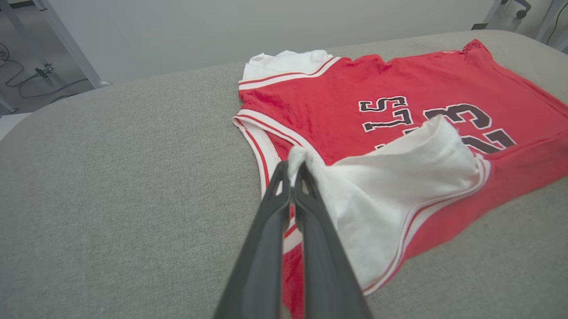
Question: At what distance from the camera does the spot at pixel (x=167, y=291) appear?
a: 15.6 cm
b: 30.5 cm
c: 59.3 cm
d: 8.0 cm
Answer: a: 15.6 cm

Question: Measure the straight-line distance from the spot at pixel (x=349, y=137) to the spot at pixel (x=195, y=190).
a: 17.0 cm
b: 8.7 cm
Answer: a: 17.0 cm

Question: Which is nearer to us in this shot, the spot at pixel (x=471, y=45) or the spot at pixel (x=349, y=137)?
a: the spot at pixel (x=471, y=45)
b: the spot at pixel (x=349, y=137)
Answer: b: the spot at pixel (x=349, y=137)

